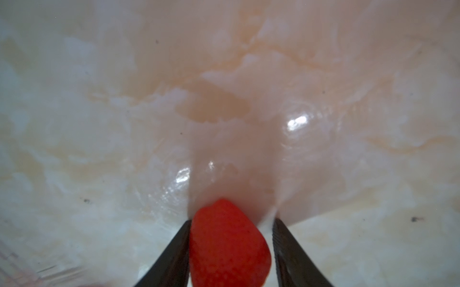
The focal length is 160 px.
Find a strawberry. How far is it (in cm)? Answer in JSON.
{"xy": [230, 258], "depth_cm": 6.9}
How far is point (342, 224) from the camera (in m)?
0.096
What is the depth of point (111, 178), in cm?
8.5
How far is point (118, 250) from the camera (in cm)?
11.2
